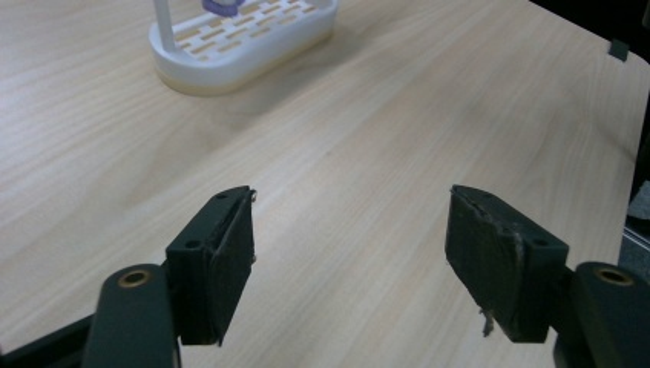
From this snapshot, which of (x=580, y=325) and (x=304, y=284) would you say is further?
(x=304, y=284)

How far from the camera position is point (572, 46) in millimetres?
380

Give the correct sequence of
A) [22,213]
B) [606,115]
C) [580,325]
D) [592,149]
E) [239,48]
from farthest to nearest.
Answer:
1. [606,115]
2. [592,149]
3. [239,48]
4. [22,213]
5. [580,325]

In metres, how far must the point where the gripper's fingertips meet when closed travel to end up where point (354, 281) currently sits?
0.075

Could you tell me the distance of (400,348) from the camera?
160mm

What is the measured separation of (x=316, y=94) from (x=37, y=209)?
180mm

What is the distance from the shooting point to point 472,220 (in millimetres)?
76

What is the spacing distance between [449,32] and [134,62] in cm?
29.8

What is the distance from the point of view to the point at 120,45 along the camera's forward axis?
0.239 meters

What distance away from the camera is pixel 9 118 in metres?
0.187

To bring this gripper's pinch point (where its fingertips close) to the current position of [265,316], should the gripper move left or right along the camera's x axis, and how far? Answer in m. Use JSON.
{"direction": "left", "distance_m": 0.037}

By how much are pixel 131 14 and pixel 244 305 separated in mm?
247

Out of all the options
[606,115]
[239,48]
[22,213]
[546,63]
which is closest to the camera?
[22,213]

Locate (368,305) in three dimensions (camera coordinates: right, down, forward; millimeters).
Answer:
(22, 62, 168)

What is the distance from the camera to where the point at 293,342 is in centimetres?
15.2

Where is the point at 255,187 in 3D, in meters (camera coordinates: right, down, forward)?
(-0.041, 0.002, 0.194)

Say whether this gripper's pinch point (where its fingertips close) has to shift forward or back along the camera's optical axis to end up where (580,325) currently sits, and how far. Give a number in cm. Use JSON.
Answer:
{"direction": "back", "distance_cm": 5.6}

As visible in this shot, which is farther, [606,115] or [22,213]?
[606,115]

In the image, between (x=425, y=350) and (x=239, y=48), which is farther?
(x=239, y=48)

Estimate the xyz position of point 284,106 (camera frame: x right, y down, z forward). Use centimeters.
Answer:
(-2.9, -5.5, 23.7)

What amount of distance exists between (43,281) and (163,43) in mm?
144

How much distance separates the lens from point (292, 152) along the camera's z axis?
21.5 centimetres

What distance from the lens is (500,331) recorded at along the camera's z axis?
0.175m

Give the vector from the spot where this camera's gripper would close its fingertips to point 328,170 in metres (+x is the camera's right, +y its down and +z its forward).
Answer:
(-0.007, -0.016, 0.099)

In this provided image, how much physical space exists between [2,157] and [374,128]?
0.219m

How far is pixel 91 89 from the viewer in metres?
0.211

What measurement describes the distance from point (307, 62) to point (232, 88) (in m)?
0.072
